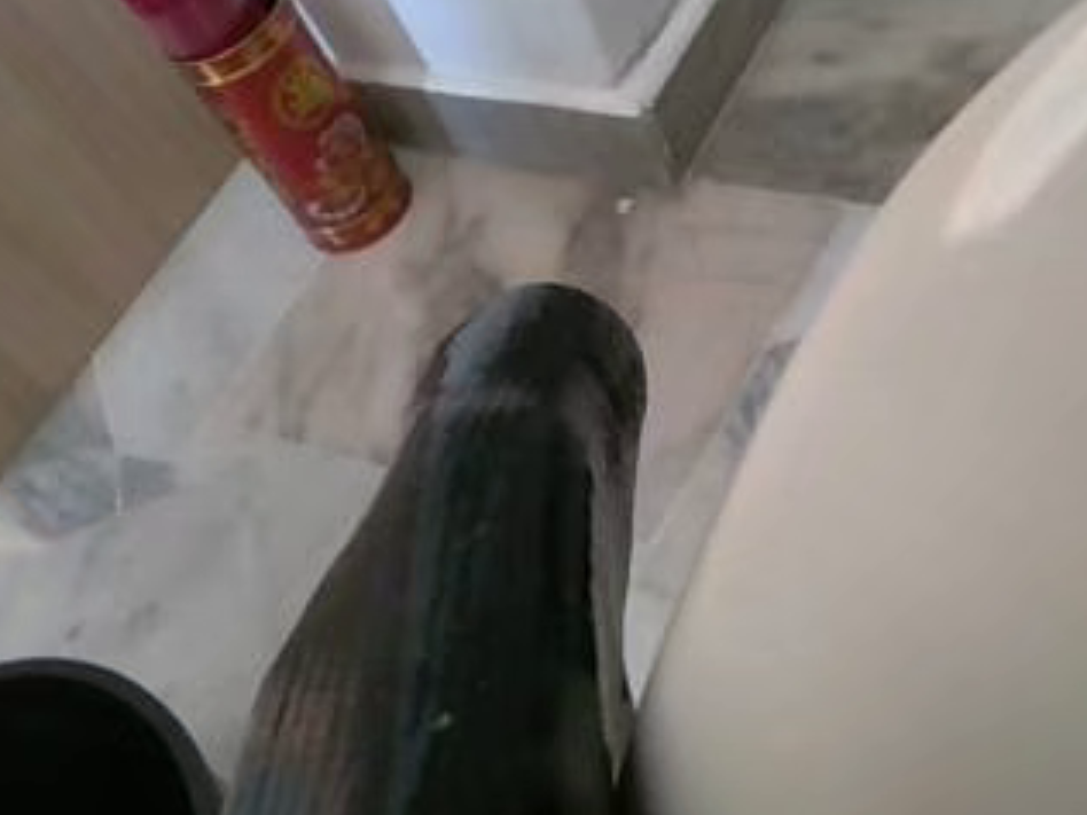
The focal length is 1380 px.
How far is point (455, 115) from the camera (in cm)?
115.7
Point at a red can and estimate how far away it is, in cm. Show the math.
Pixel: (221, 18)
Edge pixels: (214, 111), (312, 35)
Apparent span = √((312 - 214)² + (111 - 35)²) = 124 px
Real span ≈ 9.5 cm
Depth = focal length × real span / apparent span = 1380 × 9.5 / 124 = 105.7 cm
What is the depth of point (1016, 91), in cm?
7.7
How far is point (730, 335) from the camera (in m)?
1.006
